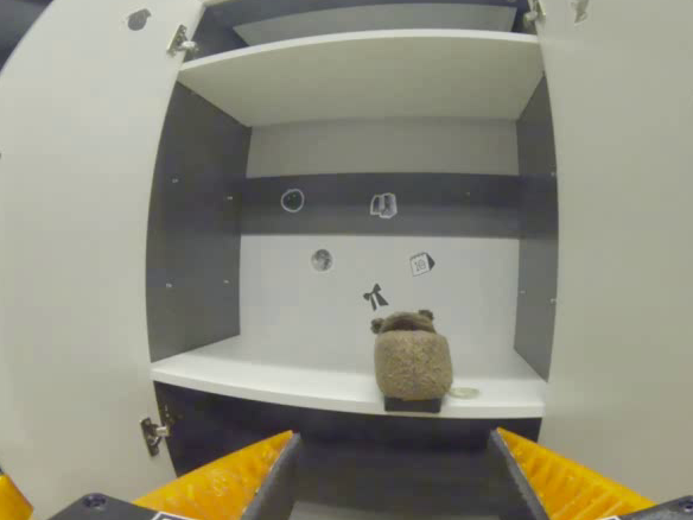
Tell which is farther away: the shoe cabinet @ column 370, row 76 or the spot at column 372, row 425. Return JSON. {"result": "spot at column 372, row 425"}
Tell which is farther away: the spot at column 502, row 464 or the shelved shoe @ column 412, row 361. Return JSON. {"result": "shelved shoe @ column 412, row 361"}
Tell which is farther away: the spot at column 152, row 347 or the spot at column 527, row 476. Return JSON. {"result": "spot at column 152, row 347"}
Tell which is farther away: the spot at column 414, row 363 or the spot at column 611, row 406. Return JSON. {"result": "spot at column 414, row 363"}
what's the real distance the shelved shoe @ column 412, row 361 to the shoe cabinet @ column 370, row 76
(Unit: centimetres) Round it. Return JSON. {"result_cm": 42}
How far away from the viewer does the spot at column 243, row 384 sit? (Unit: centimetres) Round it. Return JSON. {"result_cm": 39}
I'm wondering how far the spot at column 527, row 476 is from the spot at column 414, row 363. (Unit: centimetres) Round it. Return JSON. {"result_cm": 22}
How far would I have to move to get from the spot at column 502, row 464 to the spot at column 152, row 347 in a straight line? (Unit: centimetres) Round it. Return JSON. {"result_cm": 46}
